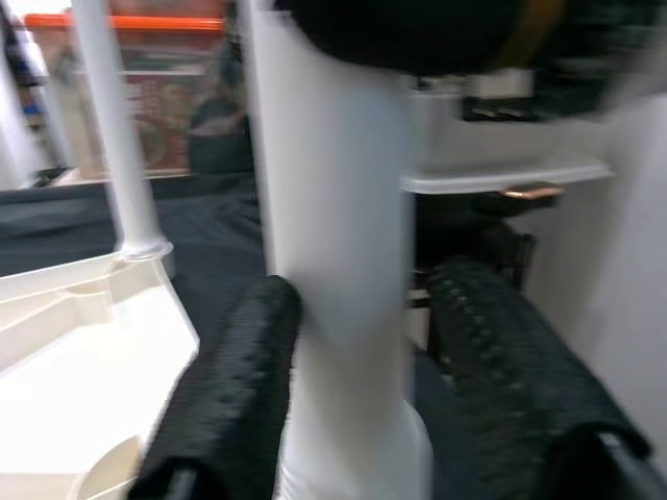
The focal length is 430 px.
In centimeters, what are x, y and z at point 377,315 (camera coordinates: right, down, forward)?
(1.0, 1.6, 10.6)

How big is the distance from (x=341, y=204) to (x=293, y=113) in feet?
0.07

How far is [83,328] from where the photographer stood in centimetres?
36.1

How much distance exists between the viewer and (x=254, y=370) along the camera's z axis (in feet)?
0.21

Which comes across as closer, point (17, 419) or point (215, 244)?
point (17, 419)

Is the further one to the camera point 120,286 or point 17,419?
point 120,286

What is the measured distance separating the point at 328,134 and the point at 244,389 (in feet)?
0.18

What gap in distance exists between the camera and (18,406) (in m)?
0.28

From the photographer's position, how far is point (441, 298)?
0.09 meters

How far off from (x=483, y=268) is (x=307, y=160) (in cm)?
4.4

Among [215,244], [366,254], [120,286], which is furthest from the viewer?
[215,244]

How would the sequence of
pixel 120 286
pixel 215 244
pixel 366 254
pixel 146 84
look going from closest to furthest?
pixel 366 254 < pixel 120 286 < pixel 215 244 < pixel 146 84

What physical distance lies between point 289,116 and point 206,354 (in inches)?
2.10

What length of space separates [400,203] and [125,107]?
1.174 feet

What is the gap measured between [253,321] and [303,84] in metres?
0.05

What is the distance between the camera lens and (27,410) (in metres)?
0.28

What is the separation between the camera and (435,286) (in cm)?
8.9

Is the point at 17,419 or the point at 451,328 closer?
the point at 451,328

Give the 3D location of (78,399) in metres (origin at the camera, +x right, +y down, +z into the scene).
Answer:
(-0.175, 0.100, 0.283)

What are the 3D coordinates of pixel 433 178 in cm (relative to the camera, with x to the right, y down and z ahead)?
(11.5, -8.8, 51.5)

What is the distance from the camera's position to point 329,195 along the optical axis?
95mm

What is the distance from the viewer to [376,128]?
9.2cm

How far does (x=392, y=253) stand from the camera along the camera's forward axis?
104 mm
